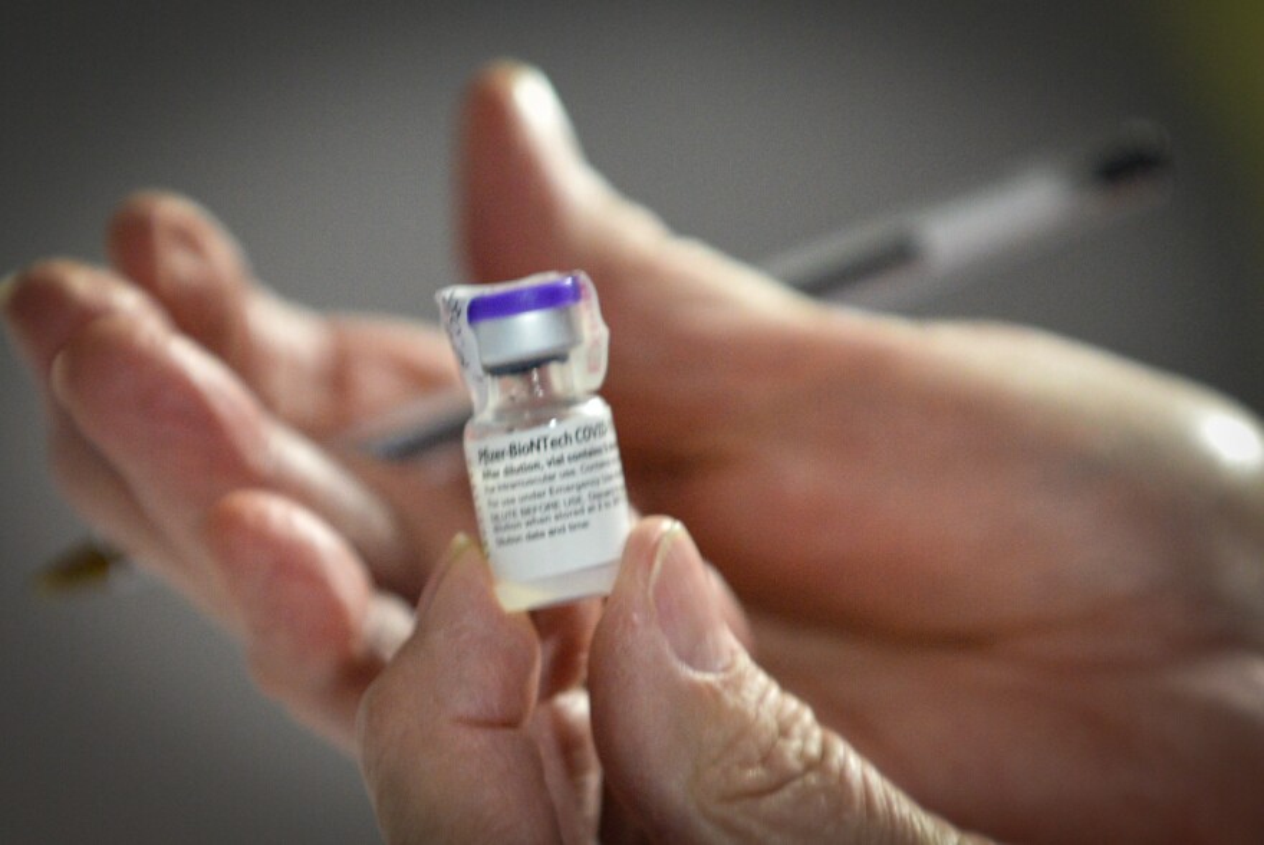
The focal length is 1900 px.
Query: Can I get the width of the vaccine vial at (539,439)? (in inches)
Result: I'd say 0.6 inches.
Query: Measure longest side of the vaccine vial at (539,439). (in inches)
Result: About 1.4 inches, I think.
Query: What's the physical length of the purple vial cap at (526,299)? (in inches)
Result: Estimated 0.5 inches.
